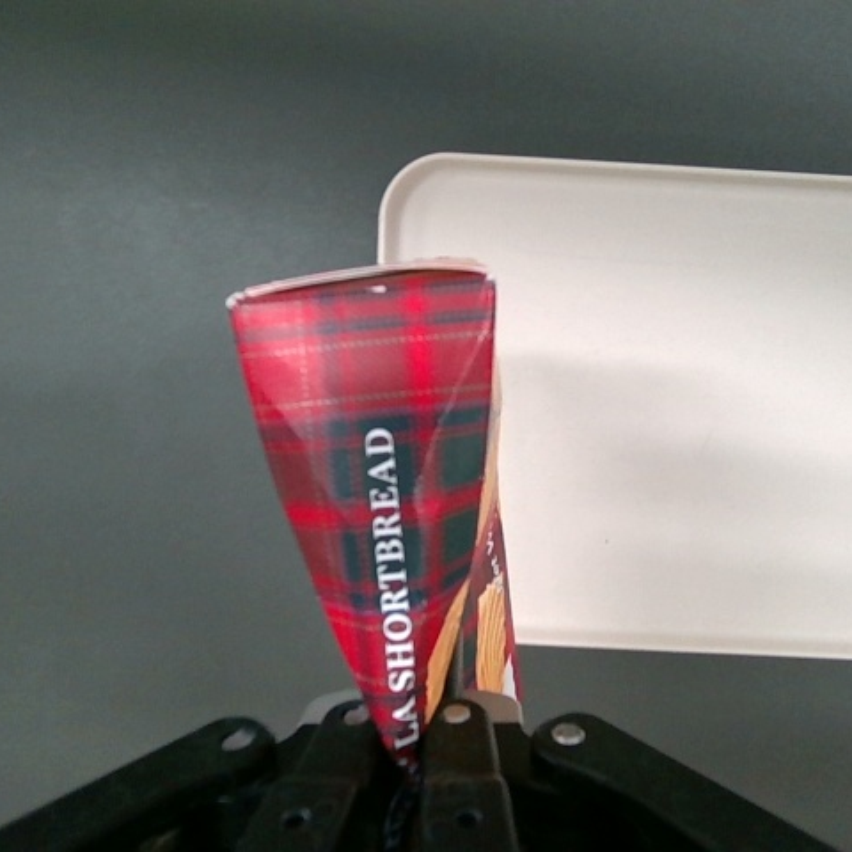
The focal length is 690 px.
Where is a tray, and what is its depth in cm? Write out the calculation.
Position in the image: (769, 371)
Opposite edges: (694, 649), (716, 171)
Apparent span = √((716 - 694)² + (649 - 171)²) = 479 px
Real span ≈ 26.5 cm
Distance from the camera = focal length × real span / apparent span = 690 × 26.5 / 479 = 38.2 cm
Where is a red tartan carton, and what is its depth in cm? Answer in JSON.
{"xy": [366, 362], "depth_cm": 9.6}
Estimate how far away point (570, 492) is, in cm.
38.5
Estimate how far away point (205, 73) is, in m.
0.354
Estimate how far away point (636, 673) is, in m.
0.403
